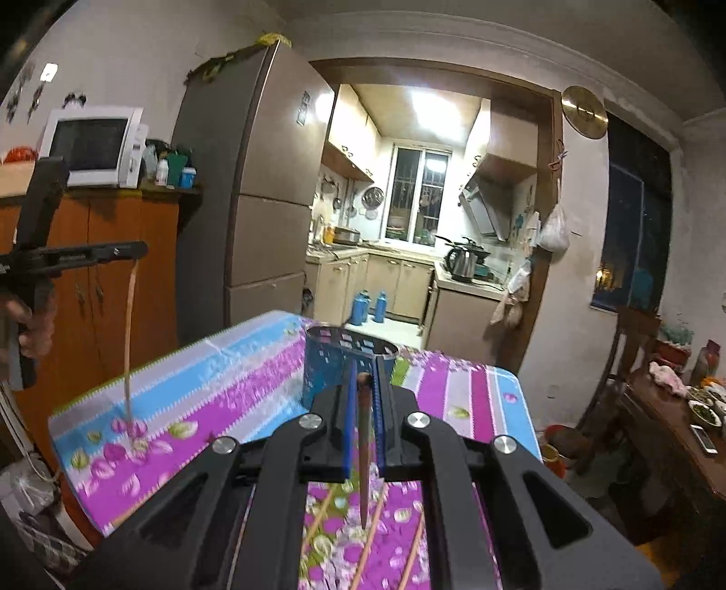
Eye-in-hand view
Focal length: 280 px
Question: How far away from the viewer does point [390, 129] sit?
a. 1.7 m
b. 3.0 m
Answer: b.

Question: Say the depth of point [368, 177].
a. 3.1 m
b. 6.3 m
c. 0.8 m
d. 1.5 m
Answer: a.

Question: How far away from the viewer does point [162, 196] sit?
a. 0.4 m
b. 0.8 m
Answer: b.

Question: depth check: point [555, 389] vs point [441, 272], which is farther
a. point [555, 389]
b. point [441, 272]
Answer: b.

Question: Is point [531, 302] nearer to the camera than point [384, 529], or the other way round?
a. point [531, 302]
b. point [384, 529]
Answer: b.

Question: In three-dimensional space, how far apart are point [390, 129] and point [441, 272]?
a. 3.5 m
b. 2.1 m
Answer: b.

